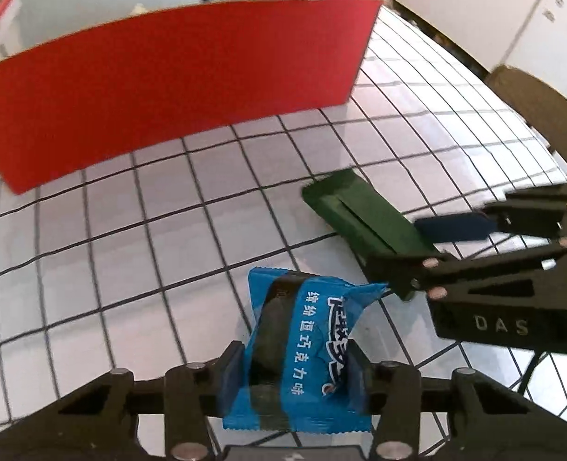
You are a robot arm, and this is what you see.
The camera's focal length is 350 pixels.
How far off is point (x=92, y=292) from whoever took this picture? 17.6 cm
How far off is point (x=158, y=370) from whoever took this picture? 16.0 cm
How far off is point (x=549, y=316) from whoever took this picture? 8.0 cm
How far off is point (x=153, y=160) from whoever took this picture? 23.0 cm
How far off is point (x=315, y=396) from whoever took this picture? 11.9 cm
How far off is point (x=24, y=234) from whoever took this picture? 18.7 cm
